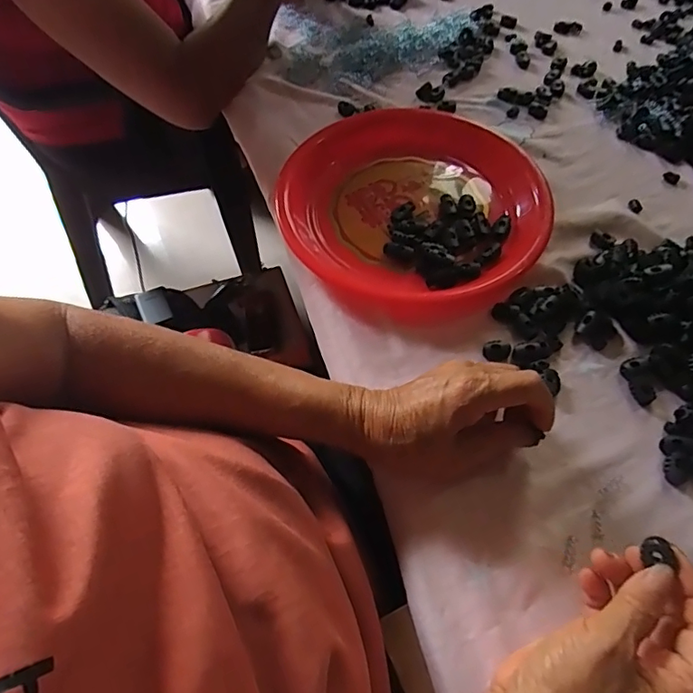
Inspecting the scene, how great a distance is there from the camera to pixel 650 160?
0.546m

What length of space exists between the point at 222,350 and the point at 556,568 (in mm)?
272

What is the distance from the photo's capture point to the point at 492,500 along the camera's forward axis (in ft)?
1.209

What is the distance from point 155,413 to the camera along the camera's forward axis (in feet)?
1.138

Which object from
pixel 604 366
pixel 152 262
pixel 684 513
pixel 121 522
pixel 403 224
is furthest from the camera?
pixel 152 262

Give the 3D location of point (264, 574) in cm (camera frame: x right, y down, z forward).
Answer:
(-4.2, 11.6, 26.1)

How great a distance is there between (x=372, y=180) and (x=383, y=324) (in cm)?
17.7

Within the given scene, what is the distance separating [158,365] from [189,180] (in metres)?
0.591

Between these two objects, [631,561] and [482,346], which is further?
[482,346]

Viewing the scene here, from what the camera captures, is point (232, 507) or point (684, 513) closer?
point (232, 507)

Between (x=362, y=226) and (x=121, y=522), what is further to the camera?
(x=362, y=226)

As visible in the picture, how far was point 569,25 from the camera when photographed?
2.211 ft

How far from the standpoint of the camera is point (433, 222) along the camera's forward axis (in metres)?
0.492

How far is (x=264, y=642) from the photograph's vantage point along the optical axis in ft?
0.809

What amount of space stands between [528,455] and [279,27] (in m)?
0.634

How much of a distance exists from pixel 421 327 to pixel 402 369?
0.148 ft

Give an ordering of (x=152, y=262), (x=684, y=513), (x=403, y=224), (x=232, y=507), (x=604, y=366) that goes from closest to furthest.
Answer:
(x=232, y=507)
(x=684, y=513)
(x=604, y=366)
(x=403, y=224)
(x=152, y=262)

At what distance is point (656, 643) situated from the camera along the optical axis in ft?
0.927

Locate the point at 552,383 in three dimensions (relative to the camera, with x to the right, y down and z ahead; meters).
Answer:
(0.163, 0.029, 0.407)

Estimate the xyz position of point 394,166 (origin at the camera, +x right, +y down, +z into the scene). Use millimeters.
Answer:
(51, -189, 539)

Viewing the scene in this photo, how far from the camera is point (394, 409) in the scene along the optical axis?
1.151 feet

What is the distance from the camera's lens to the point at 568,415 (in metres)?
0.400

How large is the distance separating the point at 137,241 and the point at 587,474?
1.144m
